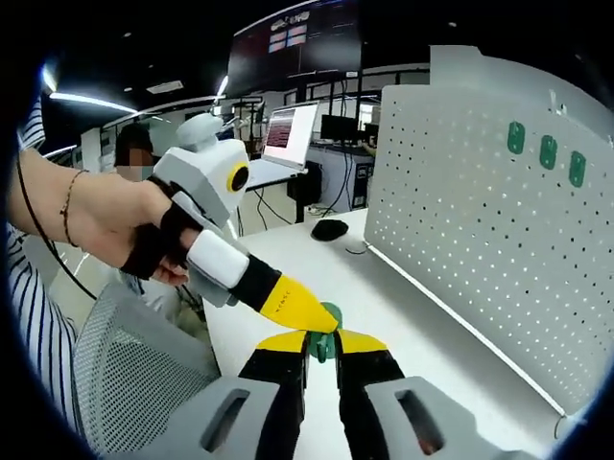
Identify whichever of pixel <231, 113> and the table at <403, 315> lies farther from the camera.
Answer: Pixel <231, 113>
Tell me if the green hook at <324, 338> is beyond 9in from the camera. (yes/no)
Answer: No
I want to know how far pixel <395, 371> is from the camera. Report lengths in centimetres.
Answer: Approximately 6.1cm
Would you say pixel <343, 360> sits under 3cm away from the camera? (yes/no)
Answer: No
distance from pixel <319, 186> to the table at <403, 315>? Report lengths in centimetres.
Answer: Approximately 246.2cm
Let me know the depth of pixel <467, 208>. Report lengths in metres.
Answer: Approximately 0.246m
